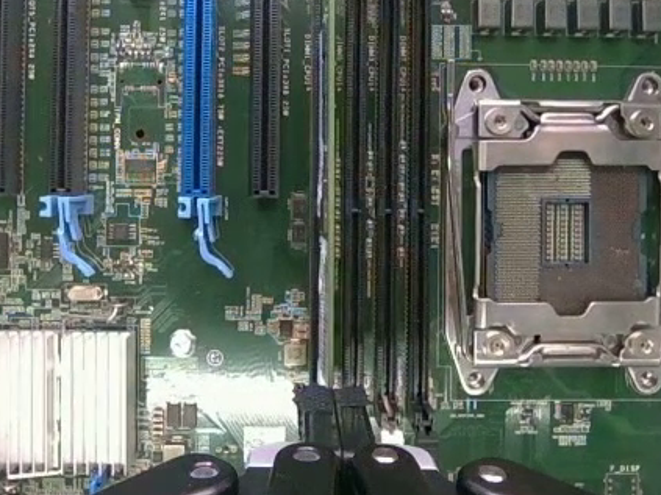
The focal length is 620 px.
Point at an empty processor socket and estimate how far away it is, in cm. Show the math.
Position in the image: (568, 219)
Edges: (574, 100), (574, 366)
Size in the image = 366 − 100 = 266 px
True size ≈ 8.3 cm
Depth = focal length × true size / size in the image = 620 × 8.3 / 266 = 19.3 cm
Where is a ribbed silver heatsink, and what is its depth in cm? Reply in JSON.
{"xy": [53, 398], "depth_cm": 18.5}
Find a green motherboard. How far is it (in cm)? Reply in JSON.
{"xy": [149, 124], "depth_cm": 19.5}
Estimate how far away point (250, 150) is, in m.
0.194
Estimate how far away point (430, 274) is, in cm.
19.5
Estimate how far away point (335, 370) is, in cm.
19.1
